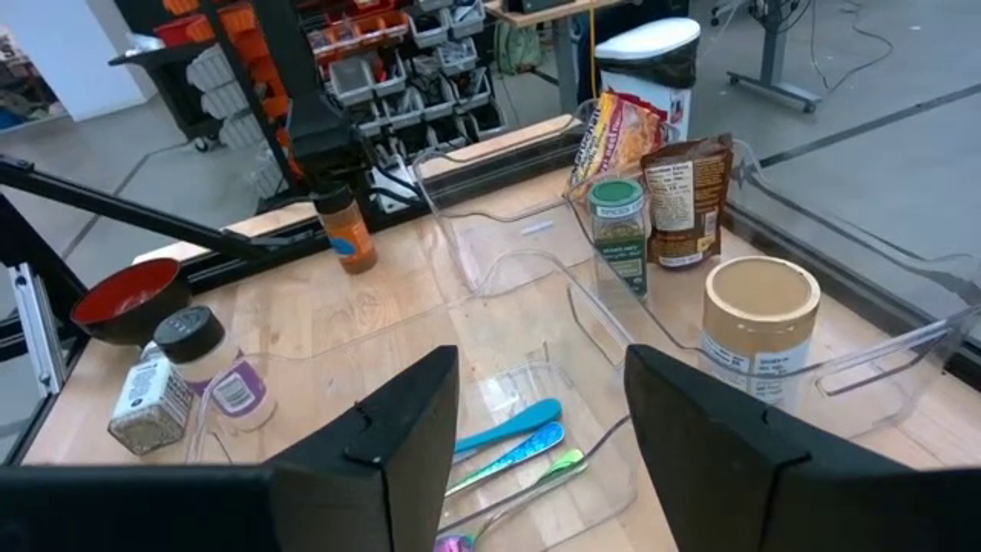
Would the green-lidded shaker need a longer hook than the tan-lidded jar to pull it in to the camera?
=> yes
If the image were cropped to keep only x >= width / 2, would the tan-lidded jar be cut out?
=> no
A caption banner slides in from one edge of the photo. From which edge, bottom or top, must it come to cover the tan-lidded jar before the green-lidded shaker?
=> bottom
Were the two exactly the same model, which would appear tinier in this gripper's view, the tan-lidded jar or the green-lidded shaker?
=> the green-lidded shaker
